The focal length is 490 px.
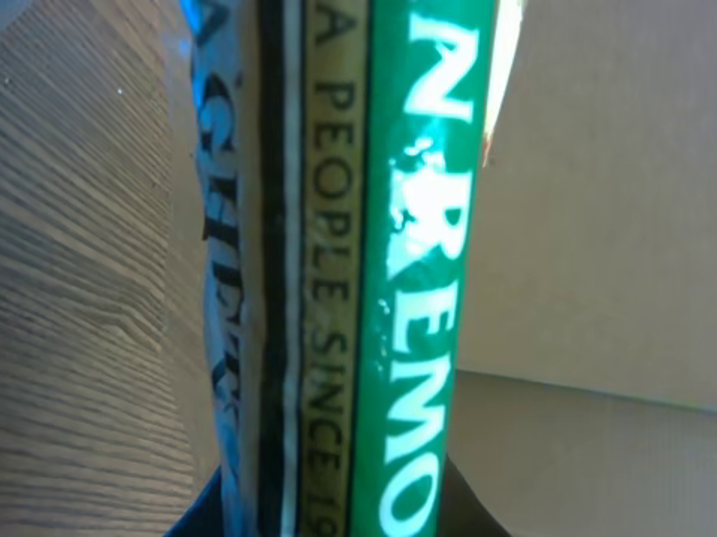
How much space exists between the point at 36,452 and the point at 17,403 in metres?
0.020

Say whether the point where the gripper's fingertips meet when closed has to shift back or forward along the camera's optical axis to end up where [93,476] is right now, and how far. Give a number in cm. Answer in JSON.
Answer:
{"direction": "forward", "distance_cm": 8.3}

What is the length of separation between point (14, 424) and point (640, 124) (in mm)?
335

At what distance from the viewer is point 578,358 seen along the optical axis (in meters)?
0.600

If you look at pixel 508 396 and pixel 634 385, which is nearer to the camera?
pixel 634 385

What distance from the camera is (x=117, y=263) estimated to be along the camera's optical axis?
18.4 cm

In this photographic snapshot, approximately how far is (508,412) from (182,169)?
0.624 meters

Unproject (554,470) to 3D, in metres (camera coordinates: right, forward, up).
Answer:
(0.271, 0.680, -0.280)

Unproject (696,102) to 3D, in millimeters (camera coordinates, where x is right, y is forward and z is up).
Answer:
(181, 265, 89)

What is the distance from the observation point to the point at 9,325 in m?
0.148

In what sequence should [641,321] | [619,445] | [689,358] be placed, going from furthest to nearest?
[619,445] > [689,358] > [641,321]

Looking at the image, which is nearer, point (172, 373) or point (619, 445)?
point (172, 373)

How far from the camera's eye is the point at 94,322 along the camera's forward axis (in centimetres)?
17.6

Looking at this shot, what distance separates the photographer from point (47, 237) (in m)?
0.158

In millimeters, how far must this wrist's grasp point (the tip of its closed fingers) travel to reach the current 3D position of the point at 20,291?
121

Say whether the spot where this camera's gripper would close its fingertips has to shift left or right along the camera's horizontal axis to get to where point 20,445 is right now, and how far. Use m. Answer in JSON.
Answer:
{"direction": "left", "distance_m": 0.106}

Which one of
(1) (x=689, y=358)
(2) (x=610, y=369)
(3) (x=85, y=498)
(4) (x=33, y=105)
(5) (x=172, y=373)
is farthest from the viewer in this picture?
(2) (x=610, y=369)

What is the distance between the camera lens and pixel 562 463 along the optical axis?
680 mm

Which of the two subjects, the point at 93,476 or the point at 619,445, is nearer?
the point at 93,476

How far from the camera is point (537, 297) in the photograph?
0.492 metres

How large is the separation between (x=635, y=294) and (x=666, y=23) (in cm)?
27.2

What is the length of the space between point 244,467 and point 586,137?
1.012 feet

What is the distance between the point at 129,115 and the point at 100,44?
0.027 metres

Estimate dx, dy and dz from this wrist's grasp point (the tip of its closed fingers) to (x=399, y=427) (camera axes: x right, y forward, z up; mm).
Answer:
(9, -37, 16)

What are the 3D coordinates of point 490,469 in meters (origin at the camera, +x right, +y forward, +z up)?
(0.187, 0.695, -0.285)

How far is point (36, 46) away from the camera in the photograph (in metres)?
0.151

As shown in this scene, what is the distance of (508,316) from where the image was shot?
546mm
